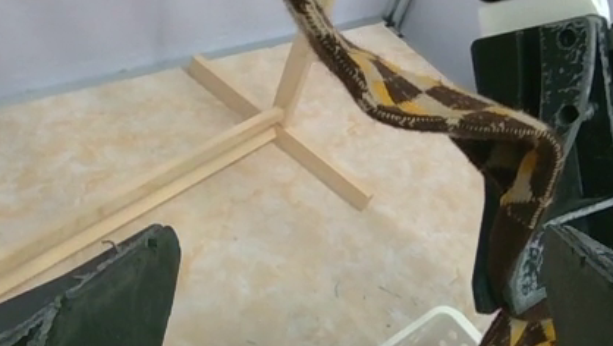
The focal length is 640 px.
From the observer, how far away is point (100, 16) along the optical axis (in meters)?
0.693

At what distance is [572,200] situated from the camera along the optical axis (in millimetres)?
247

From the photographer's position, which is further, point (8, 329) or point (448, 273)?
point (448, 273)

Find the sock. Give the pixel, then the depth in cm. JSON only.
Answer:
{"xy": [386, 93], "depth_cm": 19.4}

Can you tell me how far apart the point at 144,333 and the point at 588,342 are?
87 millimetres

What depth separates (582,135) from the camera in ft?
0.826

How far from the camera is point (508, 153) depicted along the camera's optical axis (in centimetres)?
21.2

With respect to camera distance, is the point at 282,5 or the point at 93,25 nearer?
the point at 93,25

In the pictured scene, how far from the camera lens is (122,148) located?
0.655 m

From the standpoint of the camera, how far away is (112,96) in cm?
70.4

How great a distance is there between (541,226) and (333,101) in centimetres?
60.5

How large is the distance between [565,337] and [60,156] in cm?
57.7

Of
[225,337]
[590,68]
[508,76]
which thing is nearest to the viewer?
[590,68]

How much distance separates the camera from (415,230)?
2.271 ft

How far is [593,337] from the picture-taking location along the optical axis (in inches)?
4.43

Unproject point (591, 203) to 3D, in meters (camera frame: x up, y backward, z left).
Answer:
(-0.012, -0.245, -0.114)

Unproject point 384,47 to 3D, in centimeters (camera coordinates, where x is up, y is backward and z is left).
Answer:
(19.1, -95.3, -12.1)

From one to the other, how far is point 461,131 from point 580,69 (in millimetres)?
78
